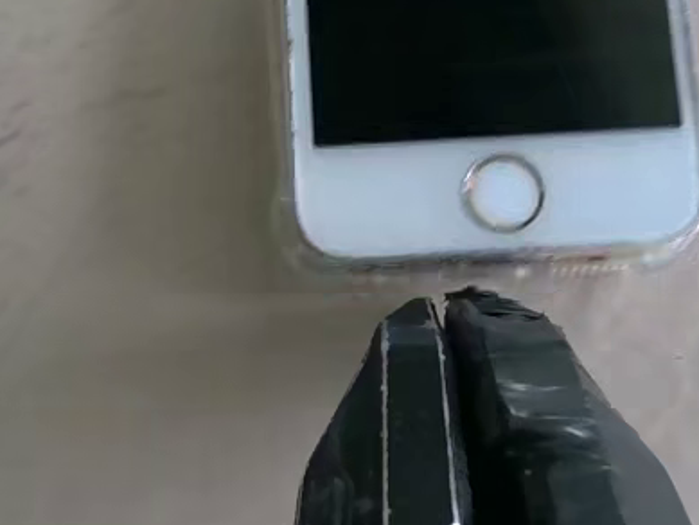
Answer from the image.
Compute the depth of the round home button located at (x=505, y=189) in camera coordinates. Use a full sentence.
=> The distance between the lens and the round home button located at (x=505, y=189) is 10 cm.
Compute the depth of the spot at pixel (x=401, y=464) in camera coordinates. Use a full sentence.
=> The distance between the lens and the spot at pixel (x=401, y=464) is 6 cm.
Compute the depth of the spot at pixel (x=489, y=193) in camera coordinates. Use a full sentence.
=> The distance between the lens and the spot at pixel (x=489, y=193) is 10 cm.
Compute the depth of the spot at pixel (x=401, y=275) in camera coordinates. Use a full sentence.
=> The distance between the lens and the spot at pixel (x=401, y=275) is 11 cm.
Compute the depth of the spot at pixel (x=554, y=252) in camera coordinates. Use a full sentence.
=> The distance between the lens and the spot at pixel (x=554, y=252) is 10 cm.
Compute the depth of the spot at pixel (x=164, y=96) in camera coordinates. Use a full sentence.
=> The distance between the lens and the spot at pixel (x=164, y=96) is 11 cm.
